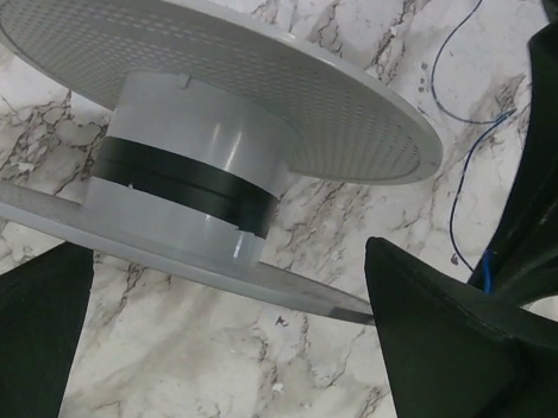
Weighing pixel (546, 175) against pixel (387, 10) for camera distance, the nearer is pixel (546, 175).
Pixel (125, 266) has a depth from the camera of 0.295m.
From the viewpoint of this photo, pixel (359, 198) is 0.352m away.
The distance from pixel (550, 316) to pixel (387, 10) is 0.298m.
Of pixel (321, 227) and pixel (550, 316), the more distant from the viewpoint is pixel (550, 316).
